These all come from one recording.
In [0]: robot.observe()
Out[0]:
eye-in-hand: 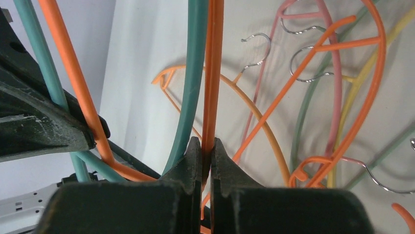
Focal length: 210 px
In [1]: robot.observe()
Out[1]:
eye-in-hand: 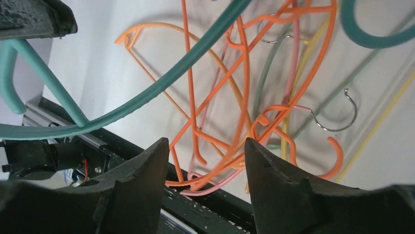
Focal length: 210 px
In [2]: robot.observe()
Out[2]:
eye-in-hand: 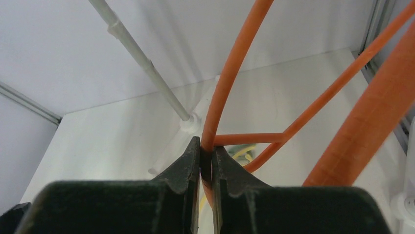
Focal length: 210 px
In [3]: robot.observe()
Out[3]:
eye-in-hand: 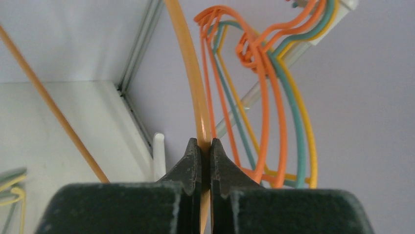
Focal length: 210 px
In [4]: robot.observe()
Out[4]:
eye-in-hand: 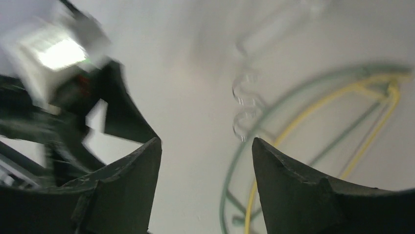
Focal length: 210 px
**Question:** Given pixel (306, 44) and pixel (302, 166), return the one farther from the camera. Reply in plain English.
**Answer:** That would be pixel (306, 44).

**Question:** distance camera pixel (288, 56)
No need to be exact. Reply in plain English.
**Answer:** 397 mm.

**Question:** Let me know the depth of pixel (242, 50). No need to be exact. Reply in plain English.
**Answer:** 419 mm from the camera.

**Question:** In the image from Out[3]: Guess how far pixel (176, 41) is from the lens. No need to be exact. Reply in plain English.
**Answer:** Somewhere near 570 mm.

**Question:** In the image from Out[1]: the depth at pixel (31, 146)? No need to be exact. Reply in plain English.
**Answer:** 395 mm from the camera.

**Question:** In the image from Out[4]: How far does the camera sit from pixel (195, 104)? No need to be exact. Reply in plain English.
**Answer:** The depth is 429 mm.

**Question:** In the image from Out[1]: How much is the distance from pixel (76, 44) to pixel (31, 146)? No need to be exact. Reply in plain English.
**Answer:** That's roughly 277 mm.

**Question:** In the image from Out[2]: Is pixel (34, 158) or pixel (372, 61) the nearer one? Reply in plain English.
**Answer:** Pixel (372, 61) is closer.

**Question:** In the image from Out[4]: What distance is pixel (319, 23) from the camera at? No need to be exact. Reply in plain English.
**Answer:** Approximately 394 mm.

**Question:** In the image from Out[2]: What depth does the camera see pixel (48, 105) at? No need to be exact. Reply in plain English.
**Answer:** Approximately 857 mm.

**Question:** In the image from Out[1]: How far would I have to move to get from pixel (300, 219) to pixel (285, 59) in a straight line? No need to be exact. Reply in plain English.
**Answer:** About 277 mm.

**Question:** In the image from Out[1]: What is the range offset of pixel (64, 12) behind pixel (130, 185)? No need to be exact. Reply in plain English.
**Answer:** It's 28 mm farther away.

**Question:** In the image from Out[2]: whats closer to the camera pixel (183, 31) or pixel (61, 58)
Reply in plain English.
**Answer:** Pixel (183, 31) is closest.

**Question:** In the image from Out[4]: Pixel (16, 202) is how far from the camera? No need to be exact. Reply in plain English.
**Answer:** About 40 mm from the camera.

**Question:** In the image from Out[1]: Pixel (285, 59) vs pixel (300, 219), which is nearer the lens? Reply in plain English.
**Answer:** Should be pixel (300, 219).

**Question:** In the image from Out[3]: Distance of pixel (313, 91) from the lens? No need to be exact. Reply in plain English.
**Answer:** About 353 mm.

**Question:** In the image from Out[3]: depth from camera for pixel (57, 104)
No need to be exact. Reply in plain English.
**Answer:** 572 mm or so.

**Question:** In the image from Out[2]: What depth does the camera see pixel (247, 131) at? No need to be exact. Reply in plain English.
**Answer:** Roughly 551 mm.

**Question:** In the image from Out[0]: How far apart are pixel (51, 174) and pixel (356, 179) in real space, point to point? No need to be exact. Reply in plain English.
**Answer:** Roughly 823 mm in a straight line.

